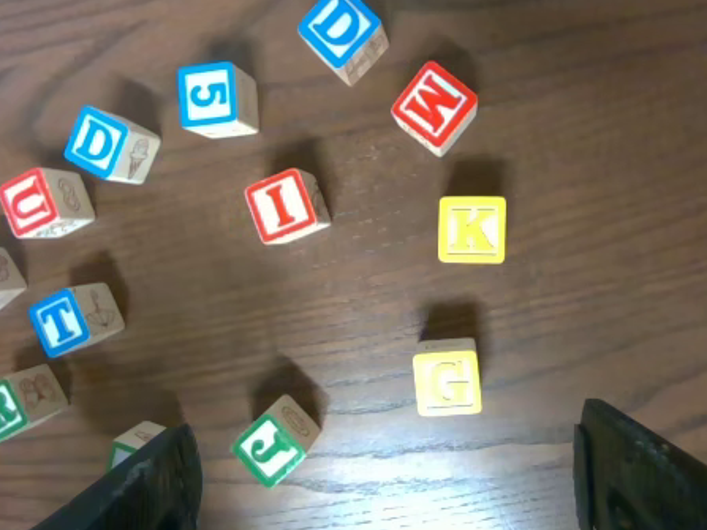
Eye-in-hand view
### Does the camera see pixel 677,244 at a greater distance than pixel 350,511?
No

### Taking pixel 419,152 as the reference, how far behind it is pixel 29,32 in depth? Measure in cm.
4.3

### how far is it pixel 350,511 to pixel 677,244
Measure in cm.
22.3

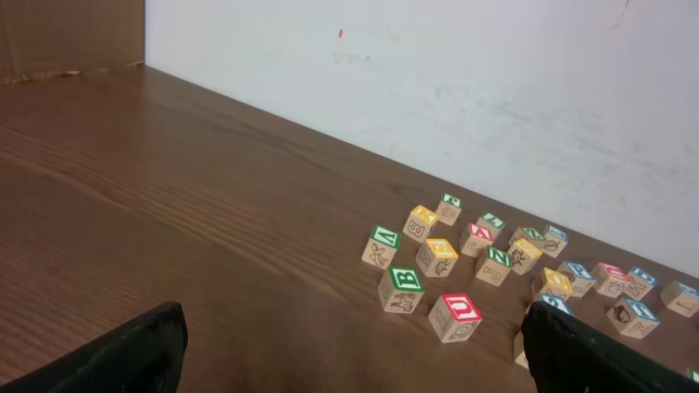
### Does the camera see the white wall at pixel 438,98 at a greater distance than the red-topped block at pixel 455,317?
Yes

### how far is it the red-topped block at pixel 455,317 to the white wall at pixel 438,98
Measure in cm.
37.3

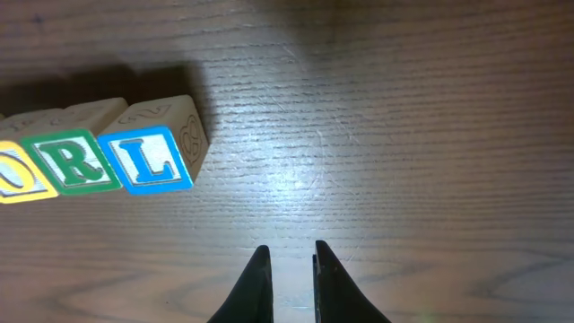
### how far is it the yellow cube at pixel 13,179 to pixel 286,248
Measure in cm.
14.3

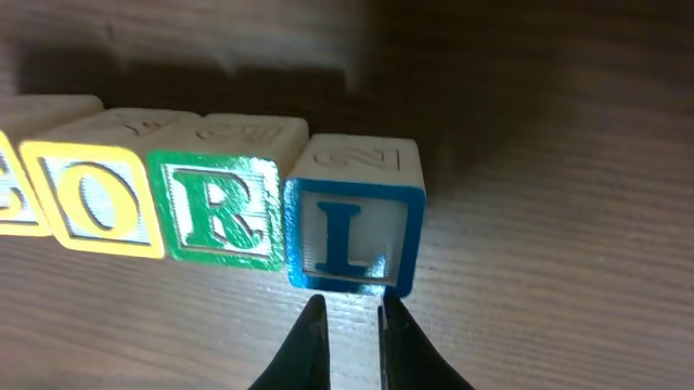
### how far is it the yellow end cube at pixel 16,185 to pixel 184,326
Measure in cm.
8.4

